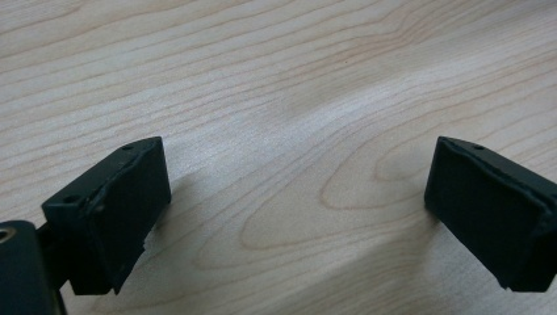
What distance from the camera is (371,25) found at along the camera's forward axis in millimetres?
143

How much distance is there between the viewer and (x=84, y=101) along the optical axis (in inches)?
4.76

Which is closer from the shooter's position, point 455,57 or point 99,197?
point 99,197

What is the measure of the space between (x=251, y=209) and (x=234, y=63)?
0.068 m

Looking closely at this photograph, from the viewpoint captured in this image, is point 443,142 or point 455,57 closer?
point 443,142

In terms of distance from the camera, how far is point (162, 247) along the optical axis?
0.102 m

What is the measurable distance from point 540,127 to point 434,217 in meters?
0.074

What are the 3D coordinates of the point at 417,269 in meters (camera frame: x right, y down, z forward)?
(0.050, 0.040, 0.102)

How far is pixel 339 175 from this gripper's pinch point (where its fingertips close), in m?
0.024

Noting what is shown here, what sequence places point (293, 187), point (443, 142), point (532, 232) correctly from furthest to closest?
point (293, 187), point (443, 142), point (532, 232)

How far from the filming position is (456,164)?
82 millimetres

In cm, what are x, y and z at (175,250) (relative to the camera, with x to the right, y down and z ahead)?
(-3.7, 3.3, 10.1)

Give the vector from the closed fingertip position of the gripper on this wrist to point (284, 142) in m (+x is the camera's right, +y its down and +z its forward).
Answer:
(-0.002, -0.002, 0.011)

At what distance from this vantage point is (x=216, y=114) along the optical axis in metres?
0.122

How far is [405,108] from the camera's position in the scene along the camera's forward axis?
127mm

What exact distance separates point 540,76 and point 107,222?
185 mm

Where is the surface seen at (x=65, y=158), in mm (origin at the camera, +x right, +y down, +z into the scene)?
(-84, 0, 111)

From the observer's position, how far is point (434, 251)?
104 mm

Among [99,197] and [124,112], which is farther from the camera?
[124,112]

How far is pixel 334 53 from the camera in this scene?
0.448ft

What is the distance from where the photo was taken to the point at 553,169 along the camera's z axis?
0.384 feet

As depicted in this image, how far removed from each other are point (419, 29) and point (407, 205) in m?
0.093

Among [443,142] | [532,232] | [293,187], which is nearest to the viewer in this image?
[532,232]

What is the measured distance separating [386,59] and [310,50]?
0.121ft

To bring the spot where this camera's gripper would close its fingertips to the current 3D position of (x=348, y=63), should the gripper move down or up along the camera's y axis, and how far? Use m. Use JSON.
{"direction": "up", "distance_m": 0.040}

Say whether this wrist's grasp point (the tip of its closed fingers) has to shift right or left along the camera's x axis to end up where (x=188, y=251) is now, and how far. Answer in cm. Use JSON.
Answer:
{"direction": "left", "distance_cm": 3.7}

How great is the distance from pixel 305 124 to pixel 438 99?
0.205ft
